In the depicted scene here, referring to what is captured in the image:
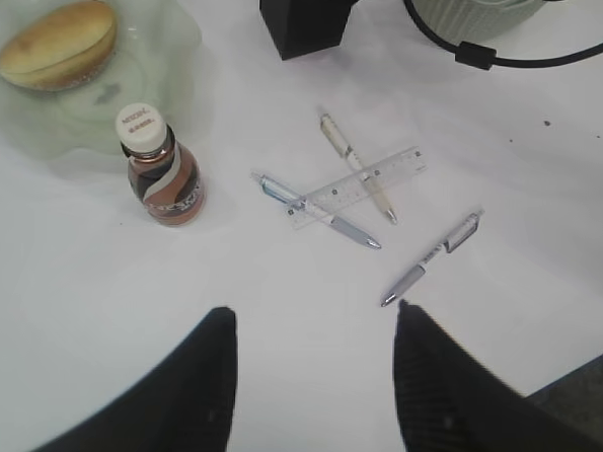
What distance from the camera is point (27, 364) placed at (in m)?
0.45

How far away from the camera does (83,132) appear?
50.5 centimetres

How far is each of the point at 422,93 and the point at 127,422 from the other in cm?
53.4

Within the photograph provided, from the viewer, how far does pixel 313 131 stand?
0.53m

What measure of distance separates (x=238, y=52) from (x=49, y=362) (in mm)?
361

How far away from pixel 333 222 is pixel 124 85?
0.26 meters

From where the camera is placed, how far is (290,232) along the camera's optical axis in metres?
0.50

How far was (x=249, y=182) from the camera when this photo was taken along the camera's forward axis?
508 millimetres

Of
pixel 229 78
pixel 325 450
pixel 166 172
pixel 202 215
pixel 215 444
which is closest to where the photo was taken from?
pixel 215 444

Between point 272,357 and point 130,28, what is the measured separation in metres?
0.37

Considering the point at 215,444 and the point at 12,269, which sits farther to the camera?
the point at 12,269

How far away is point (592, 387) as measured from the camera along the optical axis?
1.33m

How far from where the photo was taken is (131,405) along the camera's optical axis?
78 millimetres

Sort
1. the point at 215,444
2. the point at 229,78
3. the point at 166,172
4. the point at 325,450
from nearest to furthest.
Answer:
the point at 215,444 → the point at 166,172 → the point at 325,450 → the point at 229,78

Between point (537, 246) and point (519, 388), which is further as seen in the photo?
point (537, 246)

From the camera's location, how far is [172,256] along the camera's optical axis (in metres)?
0.48

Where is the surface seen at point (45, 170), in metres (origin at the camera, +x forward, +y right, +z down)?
(0.495, -0.252, -0.055)

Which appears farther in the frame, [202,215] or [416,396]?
[202,215]

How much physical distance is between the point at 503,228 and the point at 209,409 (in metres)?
0.48

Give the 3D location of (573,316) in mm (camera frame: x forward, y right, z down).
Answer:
(497, 269, 90)

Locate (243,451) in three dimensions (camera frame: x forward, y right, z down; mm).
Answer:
(441, -50, 195)

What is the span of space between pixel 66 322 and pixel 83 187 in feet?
0.42

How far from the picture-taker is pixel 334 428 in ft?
1.48
